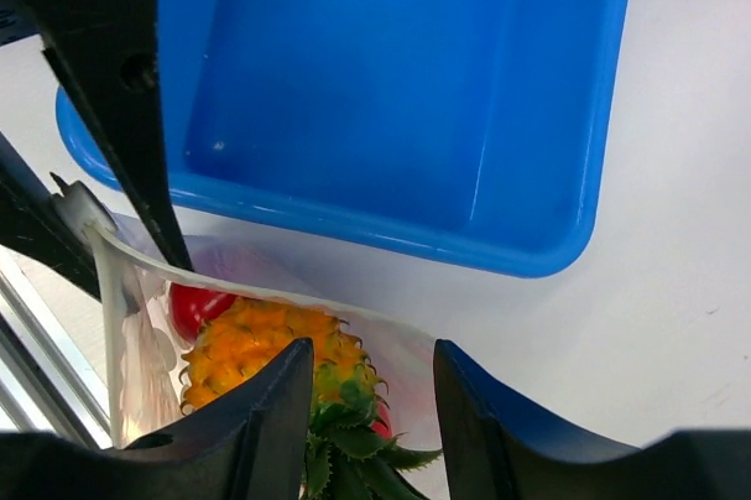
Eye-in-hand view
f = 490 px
Considering the pineapple at pixel (356, 496) and the blue tray at pixel (423, 119), the object farther from the gripper's fingertips is the blue tray.
On the horizontal axis of the image, the gripper is positioned relative to the red fruit at pixel (192, 305) on the right.
The way the blue tray at pixel (423, 119) must go, vertically in the frame, to land at the red fruit at pixel (192, 305) is down.
depth from camera, the blue tray at pixel (423, 119) vs the red fruit at pixel (192, 305): farther
